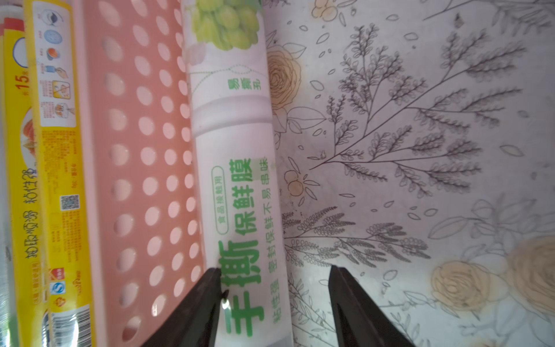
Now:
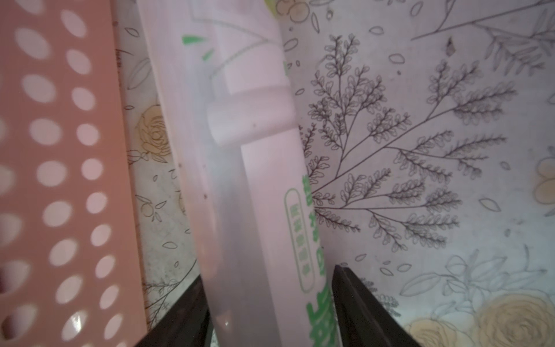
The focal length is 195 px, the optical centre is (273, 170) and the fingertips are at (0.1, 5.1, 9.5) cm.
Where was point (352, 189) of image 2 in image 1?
[378, 145]
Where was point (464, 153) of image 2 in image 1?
[481, 107]
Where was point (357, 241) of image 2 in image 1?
[384, 190]
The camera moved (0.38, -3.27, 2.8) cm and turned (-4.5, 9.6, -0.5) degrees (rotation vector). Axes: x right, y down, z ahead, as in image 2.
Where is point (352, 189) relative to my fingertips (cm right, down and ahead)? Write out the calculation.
Same point in image 1: (378, 145)
Lens distortion: small
Without the rotation = (378, 145) rotated by (4.5, -9.6, 0.5) degrees = (340, 132)
Disparity in y = 132 - 189 = -57 px
Pixels from centre = 132 - 170 = -38 px
Depth = (focal length * move down - pixels from centre * move ahead) / disparity = (195 * (-3.27) - (-38) * 2.8) / (-57) = (-637.65 - (-106.4)) / (-57) = -531.25 / (-57) = 9.3 cm
Right of the camera = (x - centre x) * depth / focal length = (352 - 273) * 9.3 / 195 = 3.8 cm
Down from the camera = (y - centre y) * depth / focal length = (189 - 170) * 9.3 / 195 = 0.9 cm
Offset = (right, down, depth) - fingertips = (3.8, 0.9, 9.3) - (0.1, 5.1, 9.5) = (3.7, -4.2, -0.2) cm
Is that point where the fingertips would close? no
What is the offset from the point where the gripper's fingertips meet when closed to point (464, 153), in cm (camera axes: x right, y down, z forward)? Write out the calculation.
Same point in image 1: (481, 107)
Lens distortion: small
Without the rotation = (481, 107) rotated by (4.5, -9.6, 0.5) degrees = (426, 102)
Disparity in y = 102 - 153 = -51 px
Pixels from centre = 102 - 170 = -68 px
Depth = (focal length * move down - pixels from centre * move ahead) / disparity = (195 * (-3.27) - (-68) * 2.8) / (-51) = (-637.65 - (-190.4)) / (-51) = -447.25 / (-51) = 8.8 cm
Right of the camera = (x - centre x) * depth / focal length = (464 - 273) * 8.8 / 195 = 8.6 cm
Down from the camera = (y - centre y) * depth / focal length = (153 - 170) * 8.8 / 195 = -0.8 cm
Offset = (right, down, depth) - fingertips = (8.6, -0.8, 8.8) - (0.1, 5.1, 9.5) = (8.5, -5.9, -0.7) cm
Is that point where the fingertips would close? no
